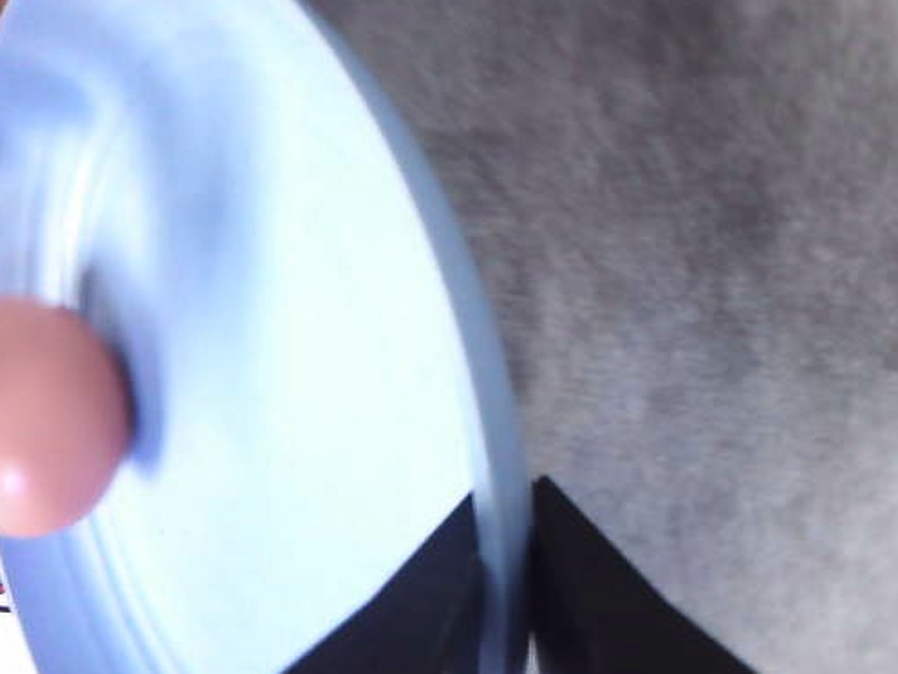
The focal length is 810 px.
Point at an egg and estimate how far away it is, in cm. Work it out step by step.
Pixel: (24, 391)
Endpoints: (26, 299), (26, 535)
Size in pixels = 535 - 299 = 236 px
Actual size ≈ 5.4 cm
Distance = focal length · actual size / size in pixels = 810 · 5.4 / 236 = 18.5 cm
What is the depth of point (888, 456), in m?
0.15
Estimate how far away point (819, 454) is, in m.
0.16
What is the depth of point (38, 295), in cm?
21.1
